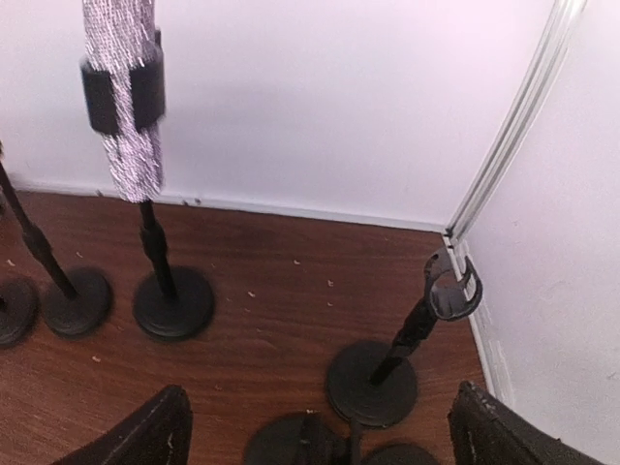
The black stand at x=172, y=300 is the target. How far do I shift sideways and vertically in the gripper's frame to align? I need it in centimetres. It's 18.1 cm to the left and 14.8 cm down in the gripper's frame.
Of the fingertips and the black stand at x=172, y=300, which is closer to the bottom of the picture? The fingertips are nearer the bottom of the picture than the black stand at x=172, y=300.
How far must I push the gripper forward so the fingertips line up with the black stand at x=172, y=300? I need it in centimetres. About 25.1 cm along the axis.
